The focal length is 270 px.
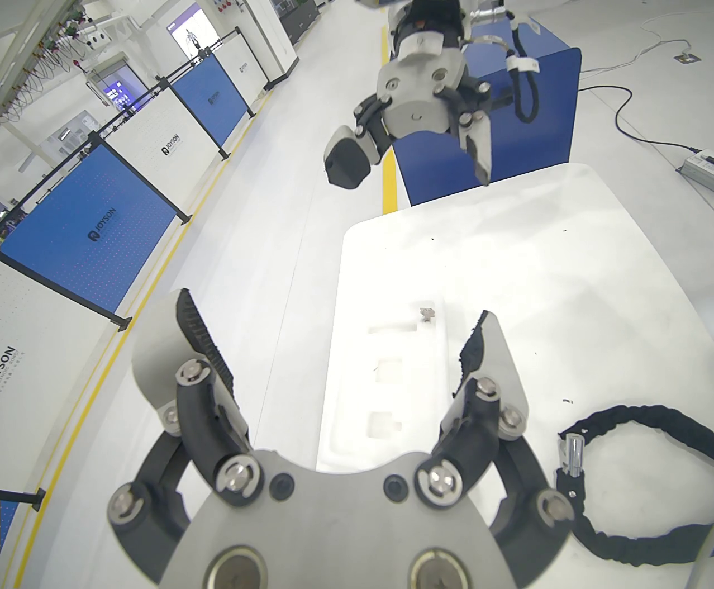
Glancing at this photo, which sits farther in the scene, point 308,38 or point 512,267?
point 308,38

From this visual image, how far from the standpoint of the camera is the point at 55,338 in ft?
6.201

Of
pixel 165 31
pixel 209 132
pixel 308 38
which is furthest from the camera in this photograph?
pixel 308 38

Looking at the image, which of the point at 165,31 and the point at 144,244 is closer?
the point at 144,244

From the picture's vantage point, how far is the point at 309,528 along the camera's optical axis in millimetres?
50

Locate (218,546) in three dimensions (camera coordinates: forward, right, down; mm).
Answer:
(46, -27, 49)

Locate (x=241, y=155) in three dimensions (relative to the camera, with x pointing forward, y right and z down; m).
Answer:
(3.741, -1.660, -2.012)

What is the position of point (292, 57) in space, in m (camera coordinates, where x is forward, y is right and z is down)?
(5.239, -1.304, -4.830)

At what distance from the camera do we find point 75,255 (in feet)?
6.754

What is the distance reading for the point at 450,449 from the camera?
68mm

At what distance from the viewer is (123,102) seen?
3.829m

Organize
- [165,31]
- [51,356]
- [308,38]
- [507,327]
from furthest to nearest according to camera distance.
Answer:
[308,38], [165,31], [51,356], [507,327]

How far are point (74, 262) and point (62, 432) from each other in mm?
1412

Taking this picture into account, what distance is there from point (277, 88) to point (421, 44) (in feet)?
21.759

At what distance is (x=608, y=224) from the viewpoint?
1.622ft

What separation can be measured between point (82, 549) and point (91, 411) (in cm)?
97.9

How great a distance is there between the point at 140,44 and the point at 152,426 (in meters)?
6.109

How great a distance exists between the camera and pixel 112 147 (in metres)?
2.435

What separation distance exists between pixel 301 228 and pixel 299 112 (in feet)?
8.814

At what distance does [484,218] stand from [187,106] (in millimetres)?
4552

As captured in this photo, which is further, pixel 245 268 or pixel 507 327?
pixel 245 268

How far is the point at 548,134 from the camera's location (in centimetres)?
62.4

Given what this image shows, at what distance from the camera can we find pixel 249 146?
3786mm
